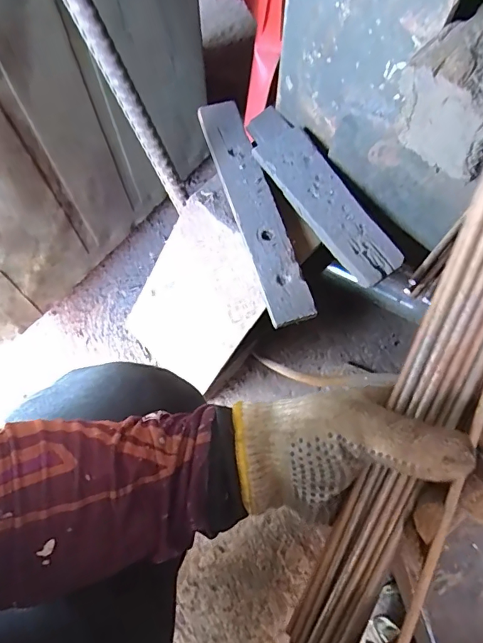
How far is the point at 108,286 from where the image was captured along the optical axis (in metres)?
0.792

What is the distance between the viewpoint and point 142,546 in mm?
276

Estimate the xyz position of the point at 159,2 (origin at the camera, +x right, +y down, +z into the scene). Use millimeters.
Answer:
(-97, -374, 548)

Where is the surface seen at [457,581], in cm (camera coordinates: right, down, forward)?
(17.7, 21.2, 38.1)

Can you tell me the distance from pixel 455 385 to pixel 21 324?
0.620 m

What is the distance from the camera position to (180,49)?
0.628 meters

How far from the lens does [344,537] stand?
27.0 cm

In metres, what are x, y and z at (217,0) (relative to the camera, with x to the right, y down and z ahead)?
(-0.052, -0.695, 1.010)

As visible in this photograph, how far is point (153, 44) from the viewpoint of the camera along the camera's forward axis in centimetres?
59.0

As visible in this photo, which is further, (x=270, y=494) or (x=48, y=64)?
(x=48, y=64)

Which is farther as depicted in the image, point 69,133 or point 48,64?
point 69,133

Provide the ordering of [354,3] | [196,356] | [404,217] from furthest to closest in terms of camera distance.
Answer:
[196,356]
[404,217]
[354,3]

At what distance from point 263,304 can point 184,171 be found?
15.04 inches

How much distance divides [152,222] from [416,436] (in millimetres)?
681

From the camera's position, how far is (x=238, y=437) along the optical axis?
11.17 inches

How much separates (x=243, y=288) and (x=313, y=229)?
108 mm

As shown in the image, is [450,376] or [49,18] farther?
[49,18]

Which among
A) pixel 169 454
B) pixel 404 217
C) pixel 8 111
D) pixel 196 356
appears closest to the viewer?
pixel 169 454

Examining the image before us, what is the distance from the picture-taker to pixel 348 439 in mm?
250

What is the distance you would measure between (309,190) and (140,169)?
0.304 meters

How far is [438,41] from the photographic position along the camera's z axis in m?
0.348

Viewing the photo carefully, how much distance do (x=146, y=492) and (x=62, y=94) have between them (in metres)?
0.446

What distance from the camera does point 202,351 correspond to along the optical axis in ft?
1.997
